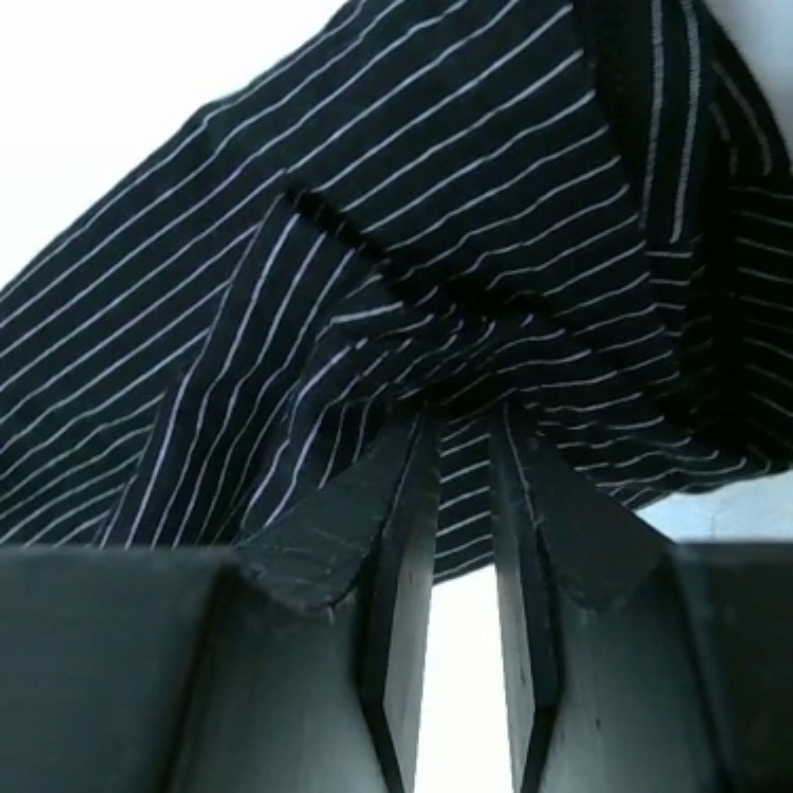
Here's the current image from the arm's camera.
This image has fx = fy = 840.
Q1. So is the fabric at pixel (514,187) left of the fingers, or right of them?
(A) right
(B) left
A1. A

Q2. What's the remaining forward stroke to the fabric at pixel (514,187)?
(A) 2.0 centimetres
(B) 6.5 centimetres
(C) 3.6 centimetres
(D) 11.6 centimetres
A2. A

